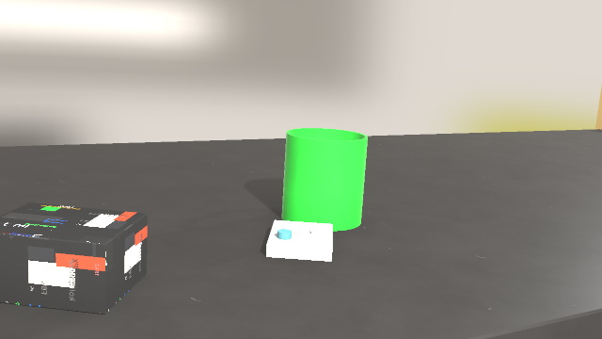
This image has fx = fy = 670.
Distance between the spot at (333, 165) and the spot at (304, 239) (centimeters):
9.9
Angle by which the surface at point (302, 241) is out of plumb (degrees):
89
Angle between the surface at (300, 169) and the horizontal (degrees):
90
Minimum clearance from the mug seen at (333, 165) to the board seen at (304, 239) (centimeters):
1.5
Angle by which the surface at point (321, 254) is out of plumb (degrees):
0
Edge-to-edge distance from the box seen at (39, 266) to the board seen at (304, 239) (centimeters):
11.4
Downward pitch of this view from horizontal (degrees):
12
